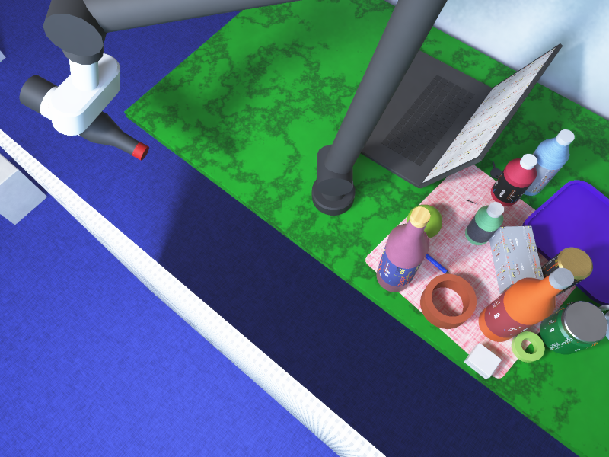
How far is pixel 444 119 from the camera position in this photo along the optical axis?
1.22 metres

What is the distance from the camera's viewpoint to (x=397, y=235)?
0.87 metres

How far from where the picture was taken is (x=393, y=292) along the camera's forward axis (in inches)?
41.28

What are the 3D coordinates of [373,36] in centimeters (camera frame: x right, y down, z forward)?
(19.0, -52.9, 135.2)

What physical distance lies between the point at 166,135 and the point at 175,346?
0.96 meters

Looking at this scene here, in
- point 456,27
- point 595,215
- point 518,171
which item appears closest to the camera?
point 518,171

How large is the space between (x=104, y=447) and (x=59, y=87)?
1.42 metres

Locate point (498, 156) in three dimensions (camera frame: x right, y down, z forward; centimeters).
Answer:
(47.1, -17.4, 118.5)

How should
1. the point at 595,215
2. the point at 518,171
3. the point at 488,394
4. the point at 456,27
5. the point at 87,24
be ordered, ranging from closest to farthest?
1. the point at 87,24
2. the point at 518,171
3. the point at 595,215
4. the point at 456,27
5. the point at 488,394

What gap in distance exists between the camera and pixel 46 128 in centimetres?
231.9

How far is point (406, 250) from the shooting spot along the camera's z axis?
2.833 ft

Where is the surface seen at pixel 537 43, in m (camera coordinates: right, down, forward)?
(0.584, -0.464, 1.228)

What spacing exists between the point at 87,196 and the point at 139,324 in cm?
64.9

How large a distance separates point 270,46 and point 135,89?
4.283 ft

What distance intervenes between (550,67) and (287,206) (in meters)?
0.77

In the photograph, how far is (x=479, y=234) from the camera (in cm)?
104.2

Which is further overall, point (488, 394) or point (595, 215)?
point (488, 394)

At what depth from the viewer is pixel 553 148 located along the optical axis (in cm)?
100.1

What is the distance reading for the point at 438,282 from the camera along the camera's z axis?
100.6 cm

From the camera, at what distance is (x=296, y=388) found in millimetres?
740

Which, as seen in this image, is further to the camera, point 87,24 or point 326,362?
point 326,362

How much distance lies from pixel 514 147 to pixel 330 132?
45.2cm

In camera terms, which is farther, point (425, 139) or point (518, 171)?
point (425, 139)
